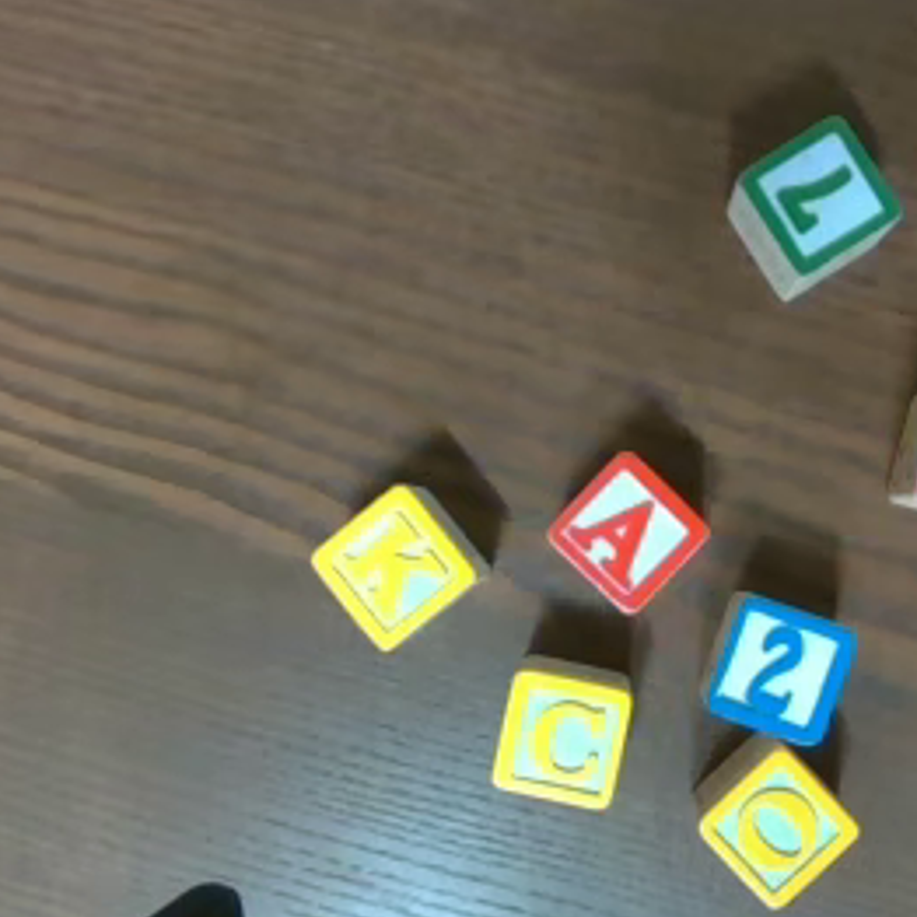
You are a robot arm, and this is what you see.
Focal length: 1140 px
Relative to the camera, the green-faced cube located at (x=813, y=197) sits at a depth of 27.4 cm.
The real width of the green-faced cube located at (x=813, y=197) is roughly 3.6 cm.
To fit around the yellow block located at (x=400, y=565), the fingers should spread 3.3 cm.
